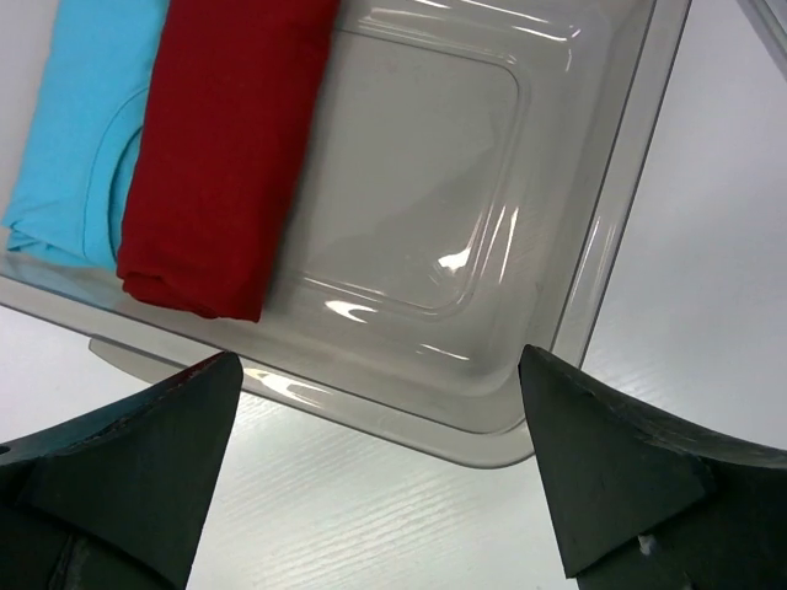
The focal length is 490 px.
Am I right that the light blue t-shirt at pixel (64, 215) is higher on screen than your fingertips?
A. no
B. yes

B

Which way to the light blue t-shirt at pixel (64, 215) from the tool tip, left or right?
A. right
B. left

B

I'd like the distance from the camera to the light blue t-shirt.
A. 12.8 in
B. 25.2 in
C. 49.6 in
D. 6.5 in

A

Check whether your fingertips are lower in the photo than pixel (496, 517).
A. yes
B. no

B

